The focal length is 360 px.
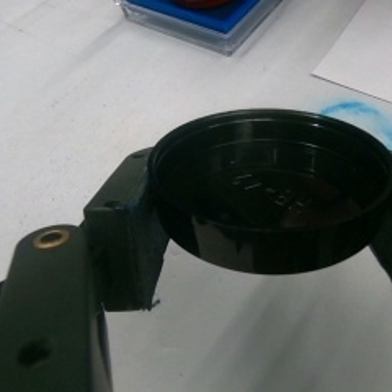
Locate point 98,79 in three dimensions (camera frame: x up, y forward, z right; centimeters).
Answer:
(6.9, 22.0, -5.7)

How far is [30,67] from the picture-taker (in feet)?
0.789

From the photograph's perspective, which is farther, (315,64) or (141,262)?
(315,64)

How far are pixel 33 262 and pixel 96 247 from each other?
0.013 metres

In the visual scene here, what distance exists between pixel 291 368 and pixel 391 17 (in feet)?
0.655

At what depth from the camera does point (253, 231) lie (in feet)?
0.229

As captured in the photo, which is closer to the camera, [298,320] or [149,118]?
[298,320]

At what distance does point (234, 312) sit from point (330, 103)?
0.113 metres

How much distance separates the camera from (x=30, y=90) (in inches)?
8.97

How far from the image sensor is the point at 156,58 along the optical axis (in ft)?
0.719

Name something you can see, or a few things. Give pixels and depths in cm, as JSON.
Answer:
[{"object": "round black lid", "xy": [273, 196], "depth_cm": 9.9}]

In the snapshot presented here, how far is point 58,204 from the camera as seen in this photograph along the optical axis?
0.584 ft

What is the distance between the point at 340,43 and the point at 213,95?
0.080m

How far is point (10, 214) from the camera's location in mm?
182

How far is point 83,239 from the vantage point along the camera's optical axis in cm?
7.6

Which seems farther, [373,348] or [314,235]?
[373,348]

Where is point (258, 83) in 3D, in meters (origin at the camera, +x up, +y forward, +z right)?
(0.061, 0.190, 0.034)

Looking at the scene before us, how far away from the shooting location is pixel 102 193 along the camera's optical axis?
84 mm
